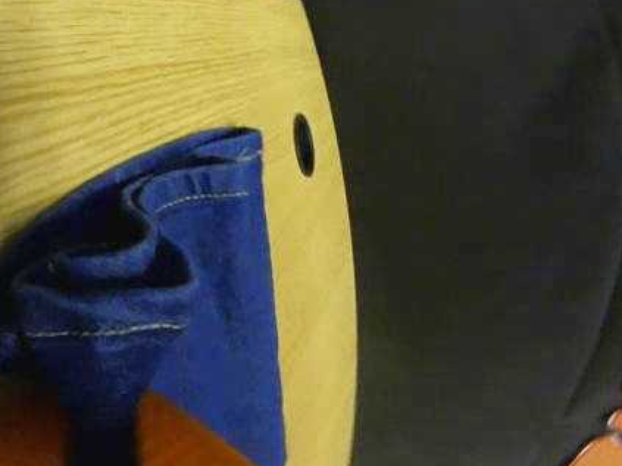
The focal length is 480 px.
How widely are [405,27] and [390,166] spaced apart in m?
0.184

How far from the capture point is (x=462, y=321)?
1.988 ft

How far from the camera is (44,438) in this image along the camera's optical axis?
92 millimetres

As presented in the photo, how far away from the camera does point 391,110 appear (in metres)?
0.531

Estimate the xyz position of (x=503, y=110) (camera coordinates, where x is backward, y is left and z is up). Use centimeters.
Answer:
(-47.0, -22.3, 13.4)

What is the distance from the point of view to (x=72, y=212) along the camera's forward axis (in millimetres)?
129

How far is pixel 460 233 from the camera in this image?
1.826ft

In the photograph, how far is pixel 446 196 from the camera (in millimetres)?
547

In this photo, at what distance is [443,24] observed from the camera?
1.478ft

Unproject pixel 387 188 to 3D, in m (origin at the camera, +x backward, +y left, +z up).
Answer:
(-0.582, -0.098, 0.058)

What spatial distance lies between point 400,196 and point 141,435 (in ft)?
1.667

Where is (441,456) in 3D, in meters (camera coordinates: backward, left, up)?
(-0.695, -0.264, -0.409)

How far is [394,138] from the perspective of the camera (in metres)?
0.546

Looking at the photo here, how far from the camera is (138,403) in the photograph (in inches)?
4.68
